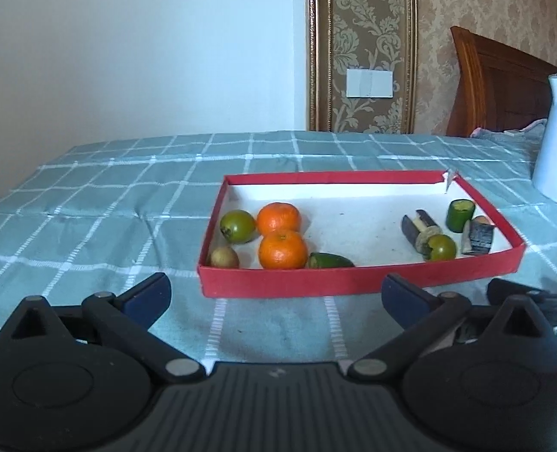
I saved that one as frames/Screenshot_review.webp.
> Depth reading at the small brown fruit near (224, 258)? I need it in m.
0.264 m
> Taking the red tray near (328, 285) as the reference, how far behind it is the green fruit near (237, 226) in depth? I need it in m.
0.061 m
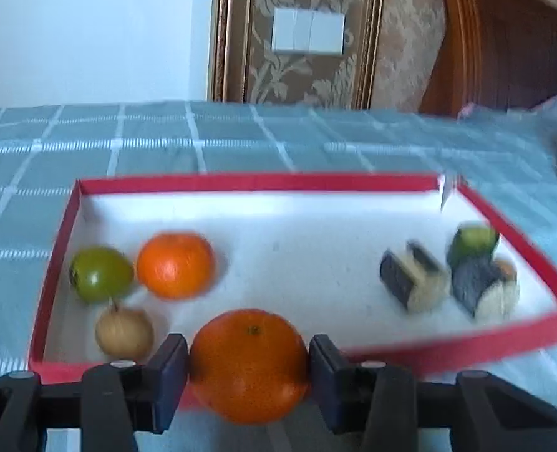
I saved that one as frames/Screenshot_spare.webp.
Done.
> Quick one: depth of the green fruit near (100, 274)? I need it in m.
0.237 m
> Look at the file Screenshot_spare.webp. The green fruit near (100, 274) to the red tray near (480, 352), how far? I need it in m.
0.209 m
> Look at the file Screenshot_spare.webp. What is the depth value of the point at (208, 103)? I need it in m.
0.634 m
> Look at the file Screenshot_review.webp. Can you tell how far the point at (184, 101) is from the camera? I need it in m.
0.859 m
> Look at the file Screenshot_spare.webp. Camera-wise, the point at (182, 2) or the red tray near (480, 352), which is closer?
The red tray near (480, 352)
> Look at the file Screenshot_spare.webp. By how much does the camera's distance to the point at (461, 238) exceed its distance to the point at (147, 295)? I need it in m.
0.050 m
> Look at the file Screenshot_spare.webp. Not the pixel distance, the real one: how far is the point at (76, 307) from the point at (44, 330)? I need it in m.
0.050 m
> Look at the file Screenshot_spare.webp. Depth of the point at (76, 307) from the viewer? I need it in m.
0.243 m
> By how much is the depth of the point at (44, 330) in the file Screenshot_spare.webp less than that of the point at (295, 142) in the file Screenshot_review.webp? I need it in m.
0.436 m
